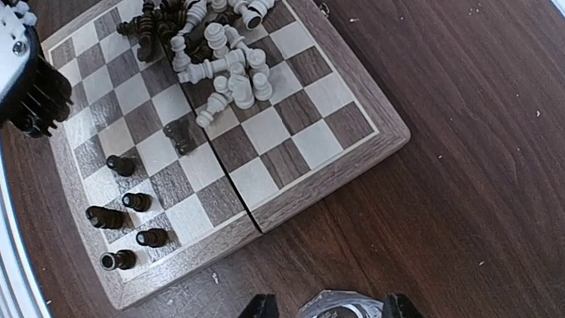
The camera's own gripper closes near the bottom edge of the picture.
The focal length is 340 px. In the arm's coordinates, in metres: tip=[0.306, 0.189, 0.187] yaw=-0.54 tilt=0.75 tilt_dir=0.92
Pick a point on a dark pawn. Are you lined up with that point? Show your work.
Dark pawn: at (123, 167)
Going straight down, the gripper lands at: (308, 269)
Error right in the picture ≈ -0.147 m
Error up in the picture ≈ 0.073 m
Picture right, in the arm's axes = (cos(yaw), sin(yaw)) = (cos(-0.54), sin(-0.54)) = (0.858, -0.514)
Picture up, in the arm's axes = (-sin(yaw), cos(yaw)) = (0.514, 0.858)
Move = error right × picture right + error up × picture up = -0.147 × (0.858, -0.514) + 0.073 × (0.514, 0.858) = (-0.089, 0.138) m
New position = tip + move = (0.306, 0.189) + (-0.089, 0.138) = (0.217, 0.327) m
Length of the move = √((-0.089)² + 0.138²) = 0.164 m
Lined up (within 0.02 m)? 0.164 ≥ 0.02, so no
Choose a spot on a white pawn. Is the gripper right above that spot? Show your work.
White pawn: at (263, 90)
Going straight down, the gripper lands at: (308, 269)
Error right in the picture ≈ -0.036 m
Error up in the picture ≈ 0.137 m
Picture right, in the arm's axes = (cos(yaw), sin(yaw)) = (cos(-0.54), sin(-0.54)) = (0.858, -0.514)
Picture up, in the arm's axes = (-sin(yaw), cos(yaw)) = (0.514, 0.858)
Move = error right × picture right + error up × picture up = -0.036 × (0.858, -0.514) + 0.137 × (0.514, 0.858) = (0.040, 0.136) m
New position = tip + move = (0.306, 0.189) + (0.040, 0.136) = (0.346, 0.325) m
Length of the move = √(0.040² + 0.136²) = 0.142 m
Lined up (within 0.02 m)? 0.142 ≥ 0.02, so no
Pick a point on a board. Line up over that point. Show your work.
Board: at (267, 160)
Going straight down, the gripper lands at: (308, 269)
Error right in the picture ≈ -0.032 m
Error up in the picture ≈ 0.085 m
Picture right, in the arm's axes = (cos(yaw), sin(yaw)) = (cos(-0.54), sin(-0.54)) = (0.858, -0.514)
Picture up, in the arm's axes = (-sin(yaw), cos(yaw)) = (0.514, 0.858)
Move = error right × picture right + error up × picture up = -0.032 × (0.858, -0.514) + 0.085 × (0.514, 0.858) = (0.016, 0.089) m
New position = tip + move = (0.306, 0.189) + (0.016, 0.089) = (0.322, 0.278) m
Length of the move = √(0.016² + 0.089²) = 0.090 m
Already lined up (within 0.02 m)? 0.090 ≥ 0.02, so no
